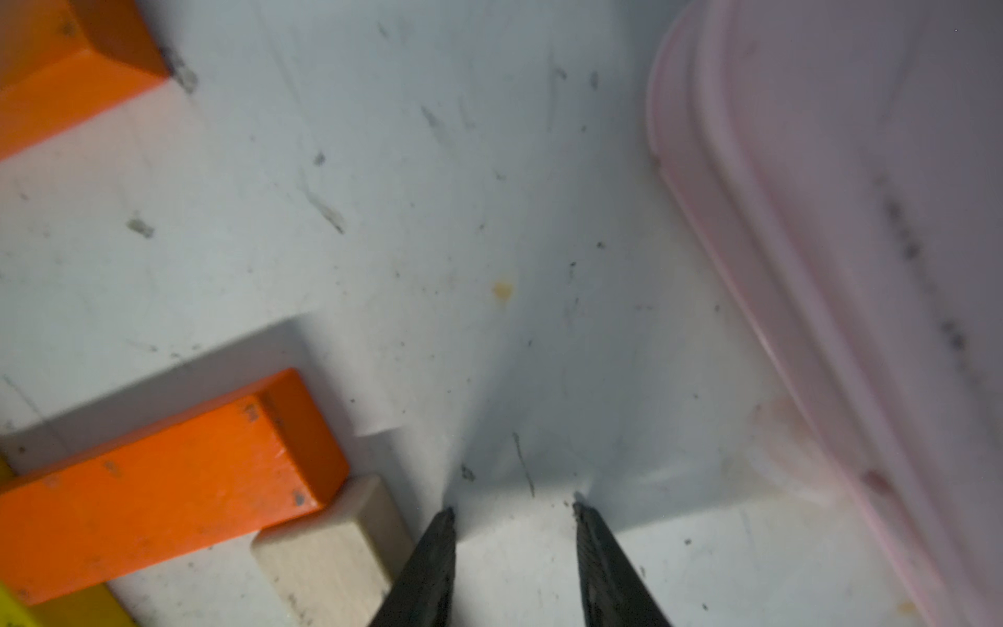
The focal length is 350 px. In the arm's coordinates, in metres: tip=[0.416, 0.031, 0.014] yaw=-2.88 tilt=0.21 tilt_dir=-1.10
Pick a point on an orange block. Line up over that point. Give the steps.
Orange block: at (242, 464)
Spot straight below the gripper: (507, 525)
Offset right in the image ≈ -0.056 m
Offset up in the image ≈ 0.026 m
Image right, in the arm's axes = (cos(yaw), sin(yaw)) = (cos(-2.88), sin(-2.88)) = (-0.966, -0.259)
Image up, in the arm's axes = (-sin(yaw), cos(yaw)) = (0.259, -0.966)
Move = offset right * image right + offset up * image up = -0.056 * (-0.966, -0.259) + 0.026 * (0.259, -0.966) = (0.061, -0.011) m
Goal = tip + move = (0.416, 0.031) + (0.061, -0.011) = (0.477, 0.020) m
Length of the move = sqrt(0.061^2 + (-0.011)^2) = 0.062 m
Lined up already (within 0.02 m)? 0.062 >= 0.02, so no
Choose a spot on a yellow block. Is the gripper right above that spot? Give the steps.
Yellow block: at (89, 608)
Spot straight below the gripper: (507, 525)
Offset right in the image ≈ -0.119 m
Offset up in the image ≈ -0.026 m
Image right, in the arm's axes = (cos(yaw), sin(yaw)) = (cos(-2.88), sin(-2.88)) = (-0.966, -0.259)
Image up, in the arm's axes = (-sin(yaw), cos(yaw)) = (0.259, -0.966)
Move = offset right * image right + offset up * image up = -0.119 * (-0.966, -0.259) + (-0.026) * (0.259, -0.966) = (0.108, 0.056) m
Goal = tip + move = (0.416, 0.031) + (0.108, 0.056) = (0.524, 0.087) m
Length of the move = sqrt(0.108^2 + 0.056^2) = 0.122 m
Lined up (within 0.02 m)? 0.122 >= 0.02, so no
